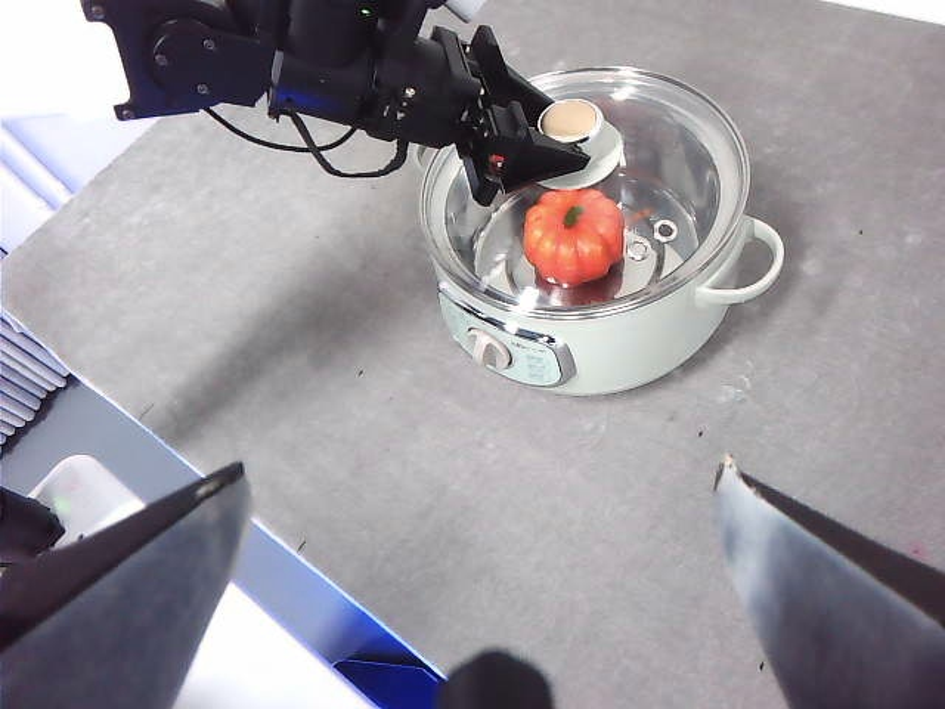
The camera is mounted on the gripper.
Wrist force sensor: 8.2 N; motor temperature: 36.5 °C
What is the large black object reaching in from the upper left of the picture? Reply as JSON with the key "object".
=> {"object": "robot arm"}
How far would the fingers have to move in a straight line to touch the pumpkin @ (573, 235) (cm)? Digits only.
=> 39.0
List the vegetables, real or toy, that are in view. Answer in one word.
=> Pumpkin
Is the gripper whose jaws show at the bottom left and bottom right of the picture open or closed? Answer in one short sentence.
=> The gripper is open.
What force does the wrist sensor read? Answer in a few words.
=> 8.2 N
